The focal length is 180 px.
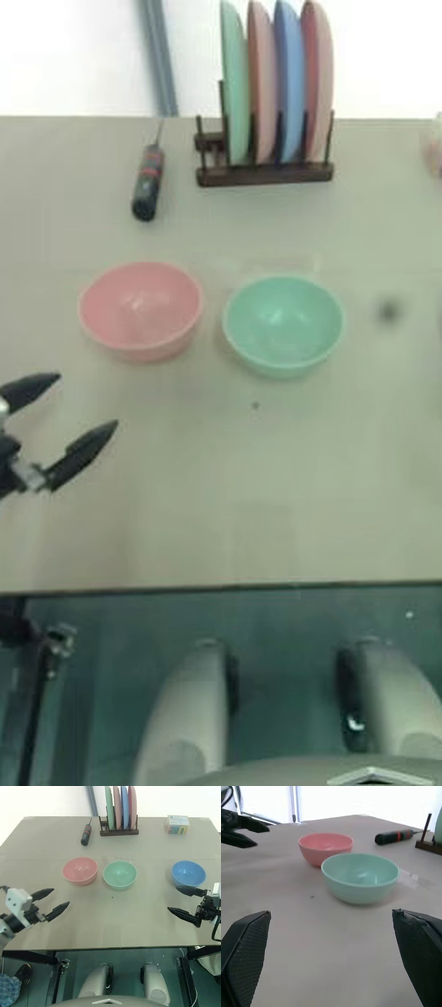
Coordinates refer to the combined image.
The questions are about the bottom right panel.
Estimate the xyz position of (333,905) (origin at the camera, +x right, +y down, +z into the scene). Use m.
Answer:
(0.003, 0.016, 0.317)

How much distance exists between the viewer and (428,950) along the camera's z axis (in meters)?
0.07

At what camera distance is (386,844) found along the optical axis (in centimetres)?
61.4

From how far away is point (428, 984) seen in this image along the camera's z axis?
0.07m

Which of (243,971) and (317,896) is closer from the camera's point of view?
(243,971)

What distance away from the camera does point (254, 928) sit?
76 millimetres

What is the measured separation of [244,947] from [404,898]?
0.33 m

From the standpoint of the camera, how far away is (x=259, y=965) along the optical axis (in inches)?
3.13

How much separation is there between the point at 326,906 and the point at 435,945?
0.25 metres

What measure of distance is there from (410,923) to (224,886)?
37.4cm

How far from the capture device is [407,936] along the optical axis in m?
0.09

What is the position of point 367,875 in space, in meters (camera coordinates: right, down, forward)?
(0.070, -0.042, 0.370)

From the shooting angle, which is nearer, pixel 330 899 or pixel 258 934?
pixel 258 934

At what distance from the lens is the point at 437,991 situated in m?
0.07

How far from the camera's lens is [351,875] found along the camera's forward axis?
365mm

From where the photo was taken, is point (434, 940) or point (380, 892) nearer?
point (434, 940)

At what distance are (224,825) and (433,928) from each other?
0.43 m
